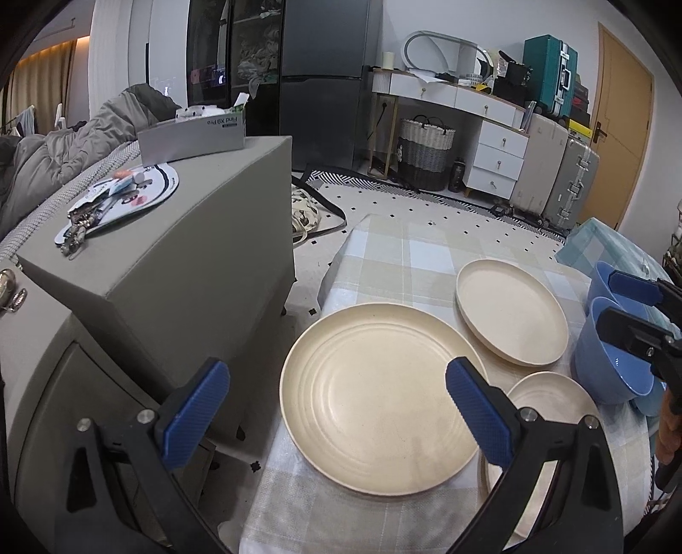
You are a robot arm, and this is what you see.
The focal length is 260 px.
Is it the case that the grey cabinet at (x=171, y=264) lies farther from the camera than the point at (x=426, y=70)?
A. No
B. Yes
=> A
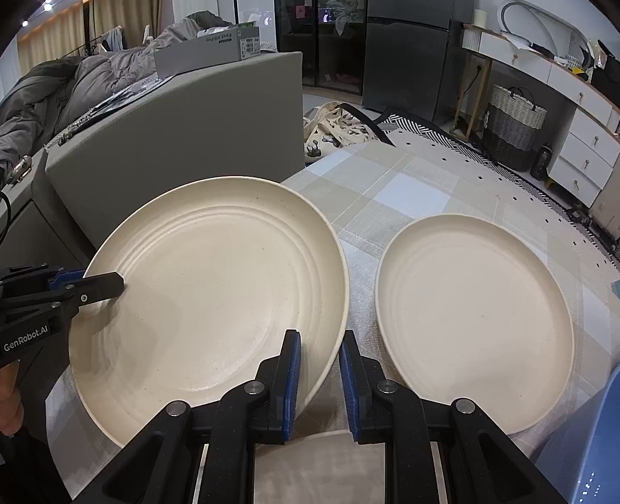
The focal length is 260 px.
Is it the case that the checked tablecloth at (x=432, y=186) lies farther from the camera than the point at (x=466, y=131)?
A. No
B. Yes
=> A
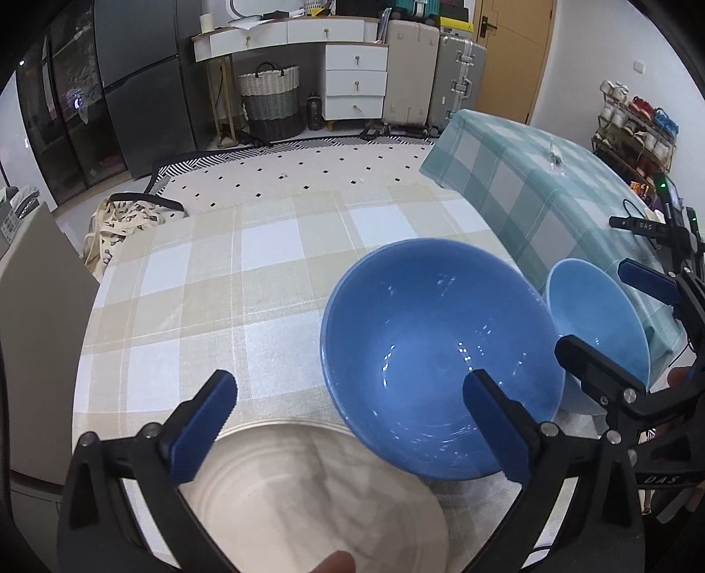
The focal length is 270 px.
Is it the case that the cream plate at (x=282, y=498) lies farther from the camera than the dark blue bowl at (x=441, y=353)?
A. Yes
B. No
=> B
